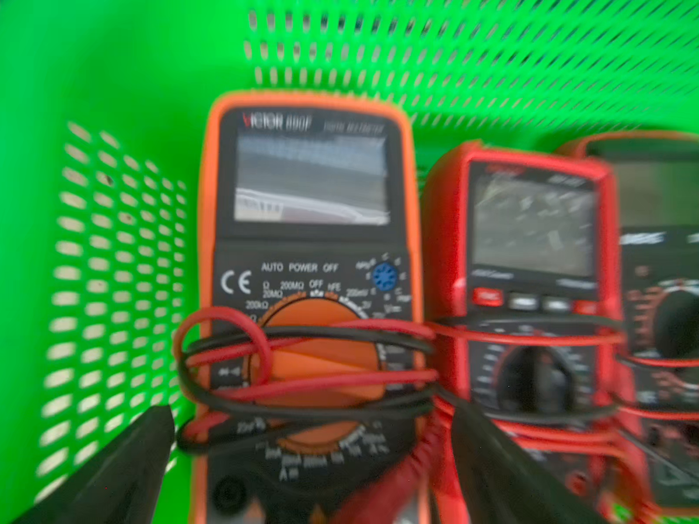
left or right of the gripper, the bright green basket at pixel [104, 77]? Left, that's it.
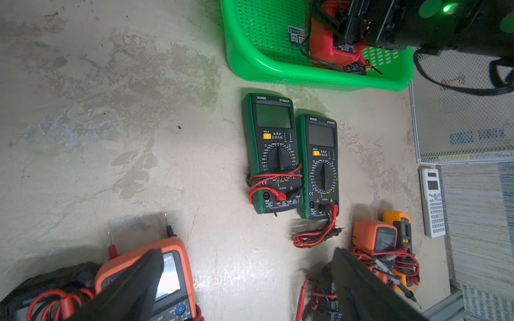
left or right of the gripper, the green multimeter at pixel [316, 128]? Right, that's it.
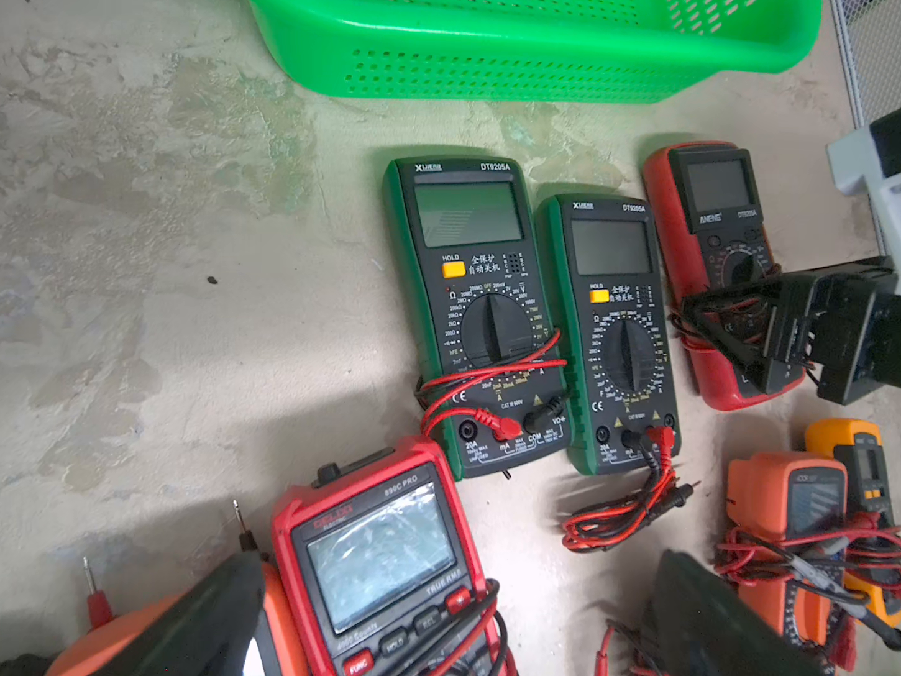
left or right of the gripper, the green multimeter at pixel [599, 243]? Right, that's it.
